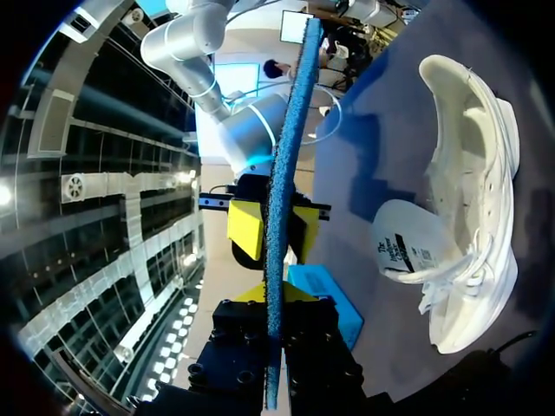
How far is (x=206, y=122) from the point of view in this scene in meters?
1.651

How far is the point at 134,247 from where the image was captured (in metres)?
3.736

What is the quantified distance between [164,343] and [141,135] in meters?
5.953

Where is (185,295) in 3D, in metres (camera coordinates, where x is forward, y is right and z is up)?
(5.395, -3.186, -2.903)

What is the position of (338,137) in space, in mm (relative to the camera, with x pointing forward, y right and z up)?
(607, 229, 275)

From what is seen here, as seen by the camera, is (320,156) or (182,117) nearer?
(320,156)

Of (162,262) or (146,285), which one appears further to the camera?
(162,262)

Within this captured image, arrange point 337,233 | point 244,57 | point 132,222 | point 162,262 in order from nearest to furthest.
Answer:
1. point 337,233
2. point 244,57
3. point 132,222
4. point 162,262

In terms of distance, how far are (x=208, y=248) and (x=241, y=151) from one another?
8.684 feet

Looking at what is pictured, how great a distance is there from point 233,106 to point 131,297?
5301mm

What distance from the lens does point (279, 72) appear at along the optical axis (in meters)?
1.496

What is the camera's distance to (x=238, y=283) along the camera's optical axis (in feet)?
8.239

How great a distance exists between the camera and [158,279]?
4573 mm

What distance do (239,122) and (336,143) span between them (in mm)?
448

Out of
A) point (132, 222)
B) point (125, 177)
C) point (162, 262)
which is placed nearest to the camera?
point (125, 177)

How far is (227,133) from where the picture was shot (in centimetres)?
29.6

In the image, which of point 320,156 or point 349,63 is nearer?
point 320,156

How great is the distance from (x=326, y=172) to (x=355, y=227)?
0.350m

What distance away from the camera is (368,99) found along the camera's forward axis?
1.216 ft

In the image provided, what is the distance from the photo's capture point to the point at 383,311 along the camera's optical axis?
27.5 cm

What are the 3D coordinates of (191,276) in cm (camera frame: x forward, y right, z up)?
(616.8, -323.4, -243.0)

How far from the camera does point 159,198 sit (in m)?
4.762

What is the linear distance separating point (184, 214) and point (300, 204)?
268.86 inches
